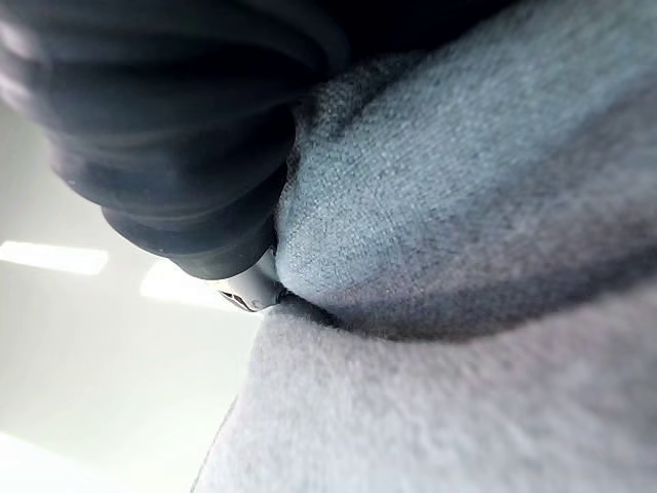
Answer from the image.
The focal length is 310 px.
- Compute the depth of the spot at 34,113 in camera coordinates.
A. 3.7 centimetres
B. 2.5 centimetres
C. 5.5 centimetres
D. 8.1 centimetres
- A.
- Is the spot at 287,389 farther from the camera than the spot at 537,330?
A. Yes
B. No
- A.
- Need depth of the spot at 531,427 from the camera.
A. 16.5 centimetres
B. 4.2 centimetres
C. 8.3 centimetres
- B.
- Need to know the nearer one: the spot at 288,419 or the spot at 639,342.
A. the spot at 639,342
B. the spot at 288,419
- A.
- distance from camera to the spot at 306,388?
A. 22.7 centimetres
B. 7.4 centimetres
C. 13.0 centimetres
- B.
